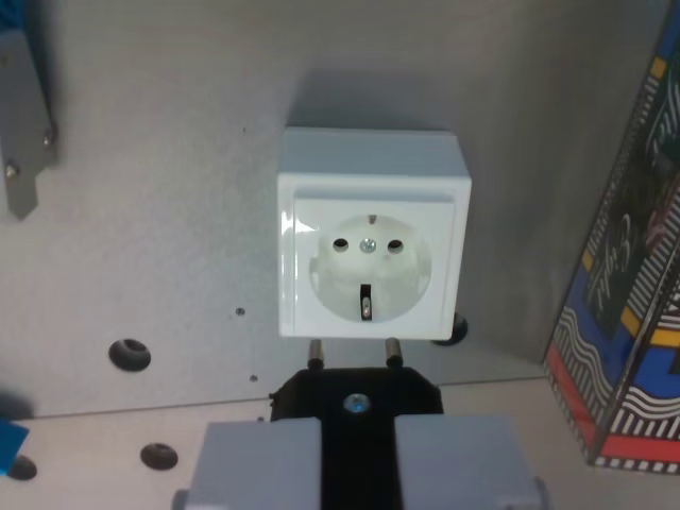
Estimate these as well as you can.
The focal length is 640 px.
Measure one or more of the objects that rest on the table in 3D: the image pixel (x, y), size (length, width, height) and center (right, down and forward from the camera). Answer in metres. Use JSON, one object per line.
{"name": "white power socket", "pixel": [372, 224], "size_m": [0.061, 0.059, 0.051], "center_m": [0.010, -0.010, 0.228]}

